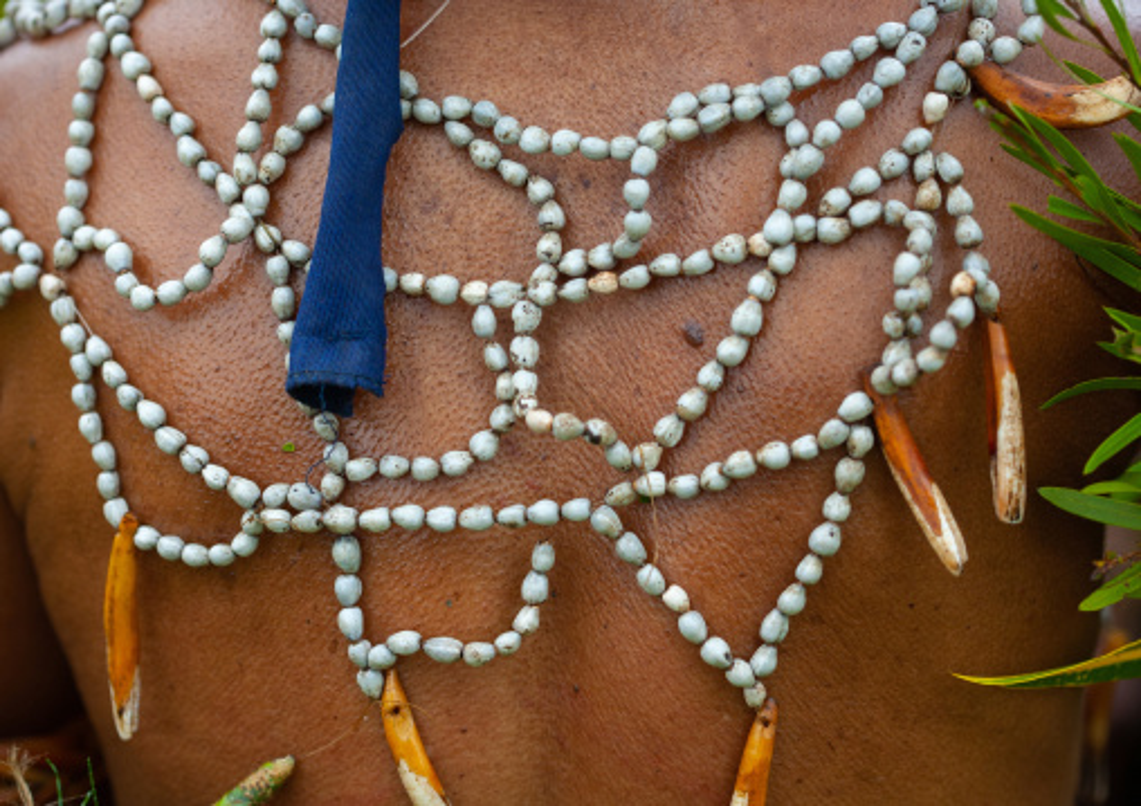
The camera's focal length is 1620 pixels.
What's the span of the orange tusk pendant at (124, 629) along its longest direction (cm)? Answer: 7.3 centimeters
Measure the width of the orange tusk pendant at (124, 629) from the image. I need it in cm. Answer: 1.1 centimeters
